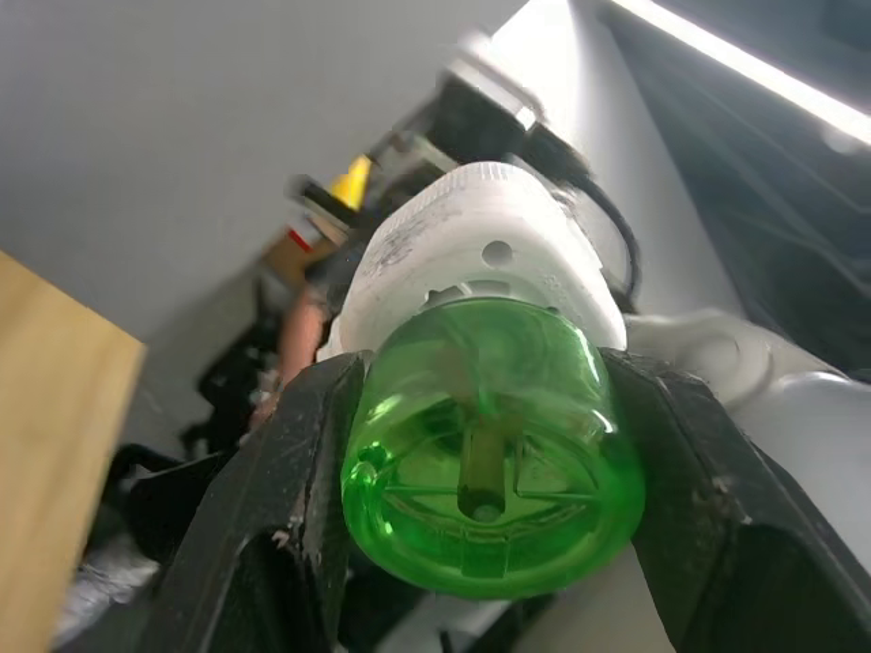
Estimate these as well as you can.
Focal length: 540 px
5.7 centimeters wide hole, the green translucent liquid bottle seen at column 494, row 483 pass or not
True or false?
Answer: True
